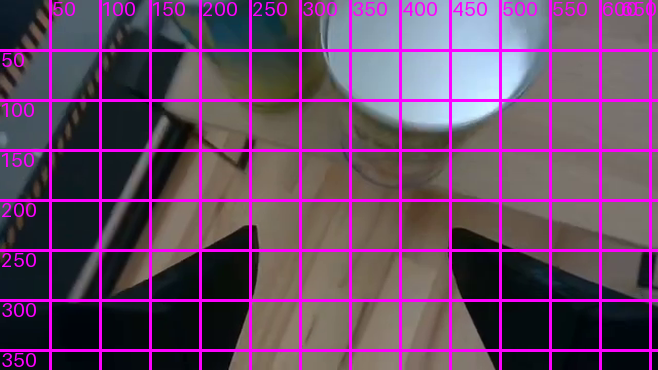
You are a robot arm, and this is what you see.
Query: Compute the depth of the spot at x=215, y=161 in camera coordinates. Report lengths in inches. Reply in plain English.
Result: It's roughly 14.2 in from the lens.
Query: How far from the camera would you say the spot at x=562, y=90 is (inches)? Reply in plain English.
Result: The spot at x=562, y=90 sits about 7.6 in away.
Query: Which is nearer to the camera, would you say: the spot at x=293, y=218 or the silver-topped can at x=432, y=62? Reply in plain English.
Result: The silver-topped can at x=432, y=62 sits closer.
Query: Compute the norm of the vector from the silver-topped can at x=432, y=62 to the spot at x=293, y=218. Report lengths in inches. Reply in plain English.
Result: Around 10.4 in, point to point.
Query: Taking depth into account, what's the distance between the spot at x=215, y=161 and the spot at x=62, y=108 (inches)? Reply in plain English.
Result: About 7.7 in.
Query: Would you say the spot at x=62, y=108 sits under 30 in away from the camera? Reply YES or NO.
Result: YES
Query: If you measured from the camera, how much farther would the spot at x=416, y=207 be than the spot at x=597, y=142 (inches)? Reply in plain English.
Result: I'd say 5.8 in.
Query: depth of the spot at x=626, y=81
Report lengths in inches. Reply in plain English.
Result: Roughly 7.5 in from the viewpoint.
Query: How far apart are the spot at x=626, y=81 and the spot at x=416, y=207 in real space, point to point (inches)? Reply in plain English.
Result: They're about 7.3 in apart.
